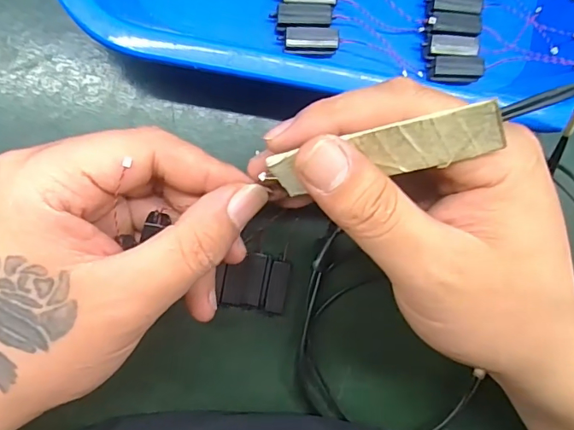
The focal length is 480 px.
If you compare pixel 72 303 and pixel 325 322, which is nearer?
pixel 72 303

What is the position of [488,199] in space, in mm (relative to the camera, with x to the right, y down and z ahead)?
(71, -6, 168)

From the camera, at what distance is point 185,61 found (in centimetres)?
19.5

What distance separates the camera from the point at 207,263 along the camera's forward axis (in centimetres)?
17.4

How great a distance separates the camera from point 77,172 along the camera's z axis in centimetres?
16.3

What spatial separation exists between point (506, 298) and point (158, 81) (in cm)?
18.6

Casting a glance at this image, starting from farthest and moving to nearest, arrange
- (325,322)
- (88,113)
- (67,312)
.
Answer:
(325,322) > (88,113) > (67,312)

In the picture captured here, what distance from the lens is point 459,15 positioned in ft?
0.815

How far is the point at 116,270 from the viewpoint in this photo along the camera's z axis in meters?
0.166

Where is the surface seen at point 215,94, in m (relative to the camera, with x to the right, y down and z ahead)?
(-0.036, -0.062, 0.243)

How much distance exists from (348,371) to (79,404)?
0.466 ft

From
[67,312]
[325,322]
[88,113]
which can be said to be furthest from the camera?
[325,322]

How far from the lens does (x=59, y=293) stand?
16.0 cm

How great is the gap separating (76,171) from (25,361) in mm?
67

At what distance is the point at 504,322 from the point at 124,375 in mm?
183

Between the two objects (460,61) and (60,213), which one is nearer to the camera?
(60,213)

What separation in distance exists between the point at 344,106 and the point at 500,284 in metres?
0.081

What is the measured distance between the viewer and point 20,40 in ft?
0.745

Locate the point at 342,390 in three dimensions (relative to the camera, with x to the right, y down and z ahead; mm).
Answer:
(31, 98, 266)

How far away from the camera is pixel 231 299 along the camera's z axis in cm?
24.2

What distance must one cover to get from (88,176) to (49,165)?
0.041 ft

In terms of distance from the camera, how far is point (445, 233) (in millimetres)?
166
